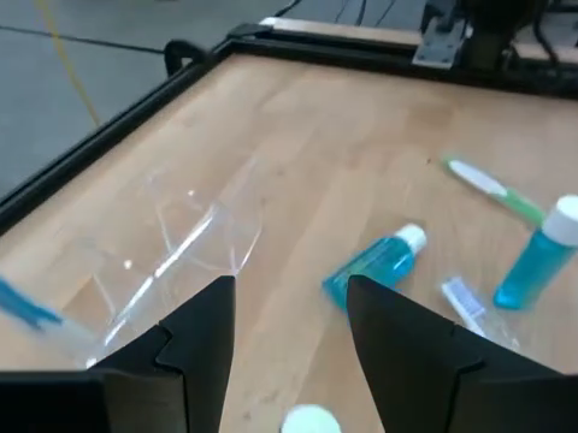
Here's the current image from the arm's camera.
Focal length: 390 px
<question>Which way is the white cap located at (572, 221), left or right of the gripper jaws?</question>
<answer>right</answer>
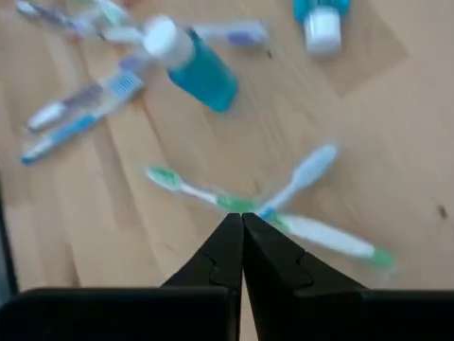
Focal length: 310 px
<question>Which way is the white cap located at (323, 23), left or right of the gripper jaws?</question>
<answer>right</answer>
